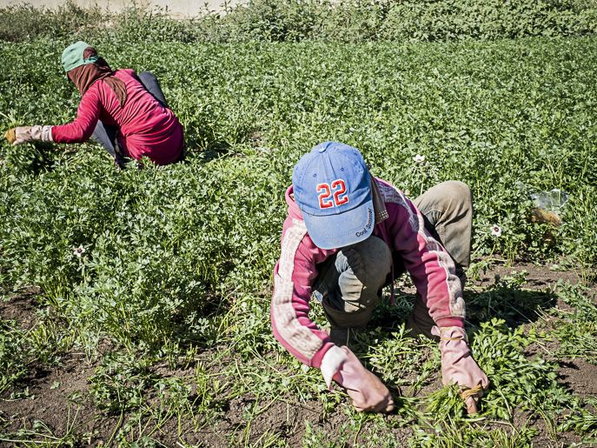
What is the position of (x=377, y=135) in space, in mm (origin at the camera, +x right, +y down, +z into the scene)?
(688, -770, 5203)

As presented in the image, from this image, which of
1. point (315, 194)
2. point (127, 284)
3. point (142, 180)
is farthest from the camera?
point (142, 180)

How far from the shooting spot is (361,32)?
12.4 m

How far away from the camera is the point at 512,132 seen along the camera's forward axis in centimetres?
508

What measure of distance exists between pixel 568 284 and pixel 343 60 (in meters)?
5.86

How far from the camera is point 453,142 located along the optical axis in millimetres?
5197

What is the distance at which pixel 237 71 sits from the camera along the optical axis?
25.6ft

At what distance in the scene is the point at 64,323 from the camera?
12.3 ft

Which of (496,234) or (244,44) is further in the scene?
(244,44)

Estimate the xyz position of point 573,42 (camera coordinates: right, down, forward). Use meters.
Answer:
(4.49, -2.97, 9.71)

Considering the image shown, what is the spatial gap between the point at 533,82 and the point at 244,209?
430cm

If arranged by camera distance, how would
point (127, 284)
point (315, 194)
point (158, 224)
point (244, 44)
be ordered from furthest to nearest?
point (244, 44) → point (158, 224) → point (127, 284) → point (315, 194)

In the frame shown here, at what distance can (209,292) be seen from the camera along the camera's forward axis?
3893 mm

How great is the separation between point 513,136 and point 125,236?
3.23 metres

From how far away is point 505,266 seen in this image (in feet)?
12.8

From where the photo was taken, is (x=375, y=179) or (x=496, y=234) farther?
(x=496, y=234)

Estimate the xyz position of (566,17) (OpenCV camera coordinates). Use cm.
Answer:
(527, -405, 1169)

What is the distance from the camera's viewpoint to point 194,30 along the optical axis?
44.1ft

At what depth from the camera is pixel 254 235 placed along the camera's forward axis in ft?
13.0

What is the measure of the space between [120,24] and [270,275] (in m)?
12.0

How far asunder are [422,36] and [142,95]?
798cm

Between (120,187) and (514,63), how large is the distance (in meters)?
5.65

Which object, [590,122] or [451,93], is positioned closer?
[590,122]
